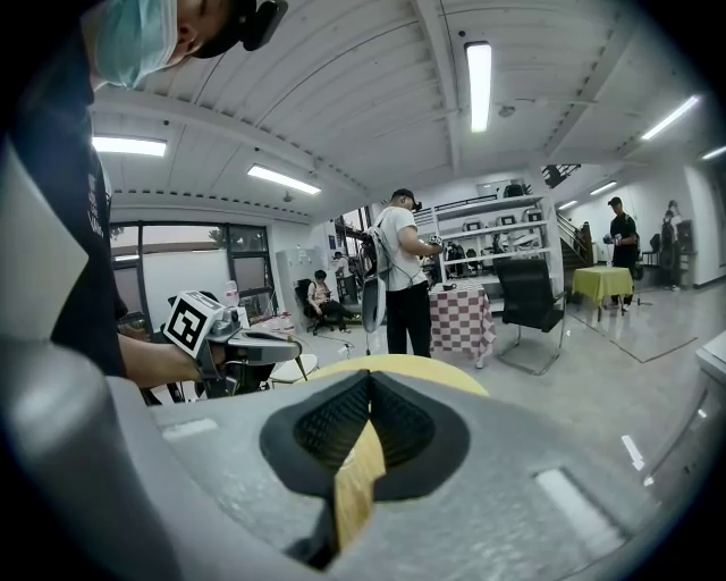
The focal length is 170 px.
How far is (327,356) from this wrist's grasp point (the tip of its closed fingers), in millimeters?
2568

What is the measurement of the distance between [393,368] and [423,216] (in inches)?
345.71

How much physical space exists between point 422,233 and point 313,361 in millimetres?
8479

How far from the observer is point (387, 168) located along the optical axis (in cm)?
309.5

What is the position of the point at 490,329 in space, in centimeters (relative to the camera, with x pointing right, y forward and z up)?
(107.3, 126.2, -37.1)

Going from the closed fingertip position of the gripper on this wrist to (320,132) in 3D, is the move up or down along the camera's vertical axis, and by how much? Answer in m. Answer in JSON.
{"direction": "up", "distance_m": 2.148}

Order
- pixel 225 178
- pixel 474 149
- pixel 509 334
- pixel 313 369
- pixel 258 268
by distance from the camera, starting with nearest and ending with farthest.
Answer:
pixel 313 369 → pixel 509 334 → pixel 225 178 → pixel 474 149 → pixel 258 268

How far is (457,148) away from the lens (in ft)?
7.06

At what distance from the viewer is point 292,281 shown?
3754mm

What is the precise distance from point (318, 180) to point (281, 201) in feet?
3.78

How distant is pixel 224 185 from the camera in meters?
2.31

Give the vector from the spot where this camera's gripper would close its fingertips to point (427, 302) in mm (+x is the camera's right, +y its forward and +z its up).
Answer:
(500, 1217, -75)

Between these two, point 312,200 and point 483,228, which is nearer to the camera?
point 483,228

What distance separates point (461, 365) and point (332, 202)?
4.51 meters

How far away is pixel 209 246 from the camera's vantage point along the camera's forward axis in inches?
112.66

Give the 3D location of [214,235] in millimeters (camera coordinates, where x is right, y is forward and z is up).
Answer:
(-3275, 2962, 1110)

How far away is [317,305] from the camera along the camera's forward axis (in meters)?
3.39

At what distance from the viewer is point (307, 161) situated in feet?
7.32

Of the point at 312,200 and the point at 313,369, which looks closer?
the point at 313,369

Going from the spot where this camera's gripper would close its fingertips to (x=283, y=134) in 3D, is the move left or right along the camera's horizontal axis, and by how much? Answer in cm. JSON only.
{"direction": "left", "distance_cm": 107.1}

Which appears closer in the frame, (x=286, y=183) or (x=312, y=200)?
(x=286, y=183)

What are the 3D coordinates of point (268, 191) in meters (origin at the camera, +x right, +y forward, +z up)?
(-1.994, 2.998, 1.957)

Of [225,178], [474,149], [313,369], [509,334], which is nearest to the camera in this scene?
[313,369]

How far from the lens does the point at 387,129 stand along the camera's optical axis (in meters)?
1.99

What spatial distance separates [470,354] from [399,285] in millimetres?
1318

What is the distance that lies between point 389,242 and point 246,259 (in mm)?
3832

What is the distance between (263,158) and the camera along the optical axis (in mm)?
2033
